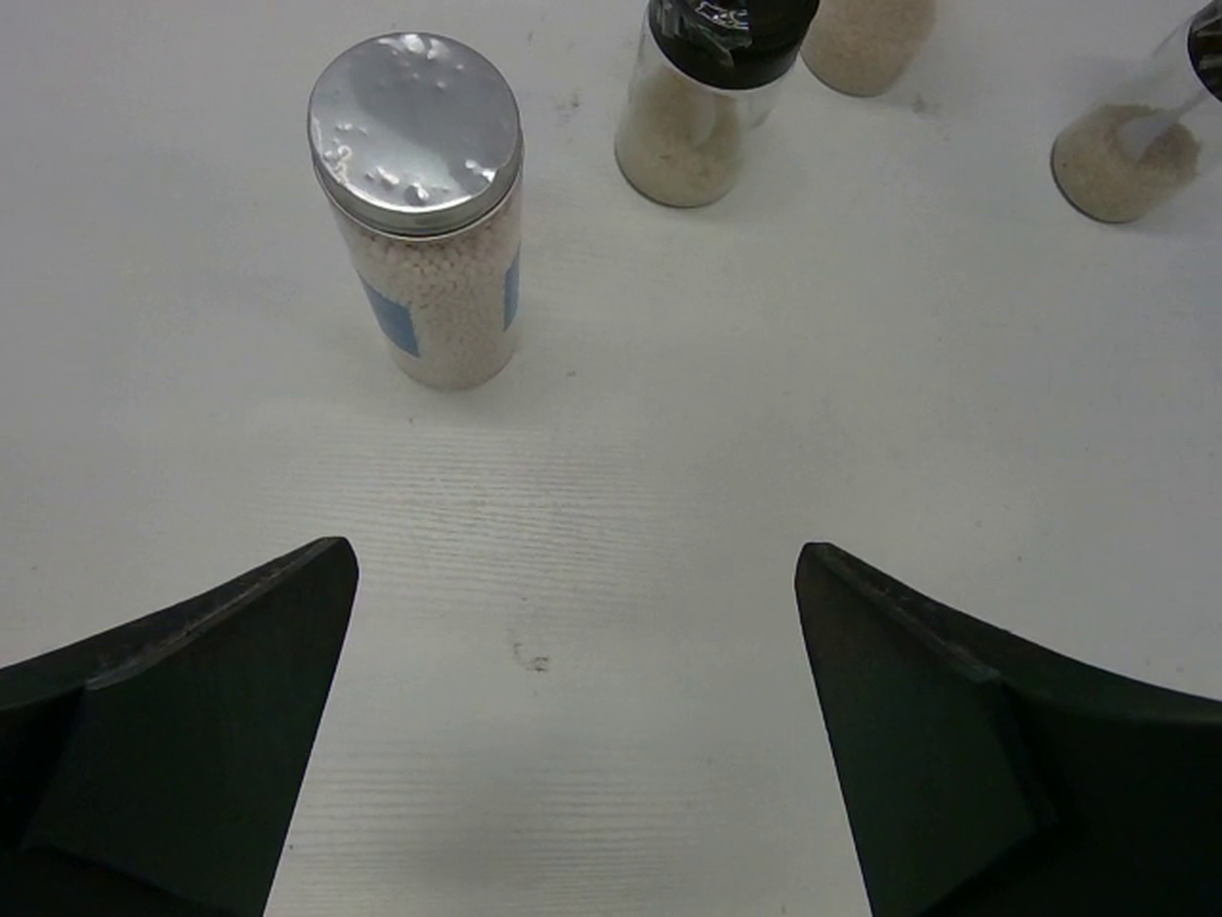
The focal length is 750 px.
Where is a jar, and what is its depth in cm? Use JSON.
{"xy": [715, 62], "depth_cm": 27.2}
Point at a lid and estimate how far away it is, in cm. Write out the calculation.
Pixel: (413, 115)
Edge pixels: (310, 134), (520, 134)
Size in the image = 520 - 310 = 210 px
Actual size ≈ 5.4 cm
Depth = focal length * actual size / size in the image = 750 * 5.4 / 210 = 19.3 cm
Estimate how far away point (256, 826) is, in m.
0.107
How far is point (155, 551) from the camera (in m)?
0.301
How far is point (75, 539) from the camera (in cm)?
29.8
